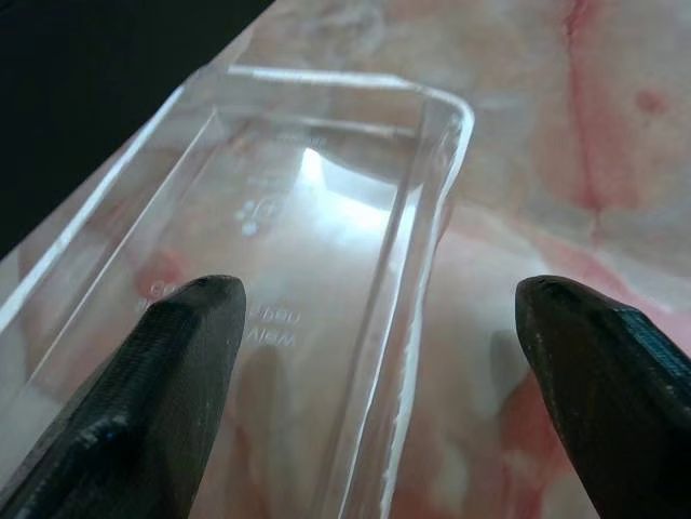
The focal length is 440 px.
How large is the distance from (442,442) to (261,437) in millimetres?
43

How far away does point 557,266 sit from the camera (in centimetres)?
12.7

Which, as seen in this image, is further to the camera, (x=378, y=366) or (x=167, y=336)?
(x=378, y=366)

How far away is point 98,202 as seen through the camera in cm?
15.5

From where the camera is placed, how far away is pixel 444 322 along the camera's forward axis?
4.68 inches

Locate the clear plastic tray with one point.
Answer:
[314, 205]

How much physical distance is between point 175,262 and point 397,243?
7.0cm

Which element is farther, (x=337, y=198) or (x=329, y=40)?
(x=329, y=40)

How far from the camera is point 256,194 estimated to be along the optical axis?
152 millimetres

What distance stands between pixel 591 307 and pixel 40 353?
0.140 m

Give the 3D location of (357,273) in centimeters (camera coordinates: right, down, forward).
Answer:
(0.2, 0.5, 13.0)

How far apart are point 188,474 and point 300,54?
0.183 meters

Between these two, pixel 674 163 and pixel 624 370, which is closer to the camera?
pixel 624 370

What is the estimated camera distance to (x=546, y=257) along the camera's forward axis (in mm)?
129

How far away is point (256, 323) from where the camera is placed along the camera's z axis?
0.406 ft

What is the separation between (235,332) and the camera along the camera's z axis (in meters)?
0.101

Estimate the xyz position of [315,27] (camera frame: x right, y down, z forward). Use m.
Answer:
(-0.018, -0.112, 0.214)

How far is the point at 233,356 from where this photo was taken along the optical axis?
100 millimetres
